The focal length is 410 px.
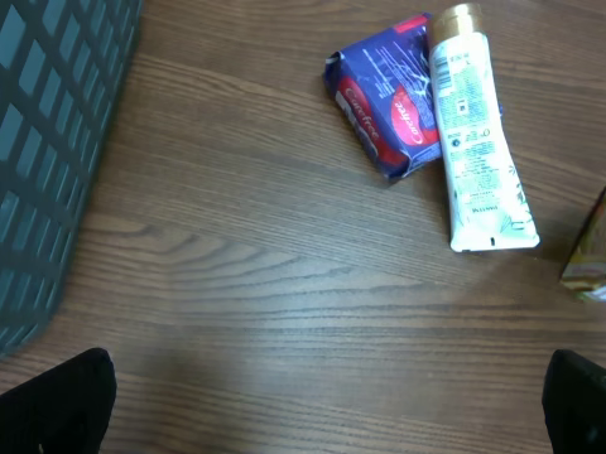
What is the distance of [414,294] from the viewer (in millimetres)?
375

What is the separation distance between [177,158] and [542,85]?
1.331 ft

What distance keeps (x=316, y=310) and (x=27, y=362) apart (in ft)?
0.75

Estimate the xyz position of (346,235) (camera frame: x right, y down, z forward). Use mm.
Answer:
(41, 8, 380)

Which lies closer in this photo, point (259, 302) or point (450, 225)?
point (259, 302)

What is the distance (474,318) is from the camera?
0.38 meters

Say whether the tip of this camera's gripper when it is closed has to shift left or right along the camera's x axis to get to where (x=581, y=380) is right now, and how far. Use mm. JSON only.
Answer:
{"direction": "right", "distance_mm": 49}

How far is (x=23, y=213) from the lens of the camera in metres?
0.24

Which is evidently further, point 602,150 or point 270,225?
point 602,150

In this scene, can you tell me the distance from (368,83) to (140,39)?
0.23m

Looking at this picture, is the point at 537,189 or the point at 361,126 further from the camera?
the point at 537,189

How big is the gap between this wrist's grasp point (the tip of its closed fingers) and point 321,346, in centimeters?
26.8

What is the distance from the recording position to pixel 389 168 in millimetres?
370

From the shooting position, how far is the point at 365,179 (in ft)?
1.30

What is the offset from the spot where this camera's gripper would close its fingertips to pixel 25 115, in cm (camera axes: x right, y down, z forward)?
(-15.0, -9.3, 12.7)

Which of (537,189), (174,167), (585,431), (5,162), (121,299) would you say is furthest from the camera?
(537,189)

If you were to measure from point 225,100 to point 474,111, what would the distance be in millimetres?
227

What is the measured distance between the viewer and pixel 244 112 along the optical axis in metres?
0.40

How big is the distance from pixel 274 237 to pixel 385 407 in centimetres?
17.7

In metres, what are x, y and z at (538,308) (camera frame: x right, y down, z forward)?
(0.230, 0.080, 0.387)

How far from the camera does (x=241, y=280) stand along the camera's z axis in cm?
35.8

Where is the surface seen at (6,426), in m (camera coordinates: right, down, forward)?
(-0.047, 0.032, 0.067)

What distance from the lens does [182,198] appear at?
369 millimetres

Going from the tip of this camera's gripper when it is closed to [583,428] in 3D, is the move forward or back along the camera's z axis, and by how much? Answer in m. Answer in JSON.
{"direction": "back", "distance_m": 0.023}

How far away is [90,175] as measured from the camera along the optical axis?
335mm

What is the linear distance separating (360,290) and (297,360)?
8.2 cm

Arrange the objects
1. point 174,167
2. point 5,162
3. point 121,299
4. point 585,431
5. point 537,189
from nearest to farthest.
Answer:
point 585,431, point 5,162, point 121,299, point 174,167, point 537,189
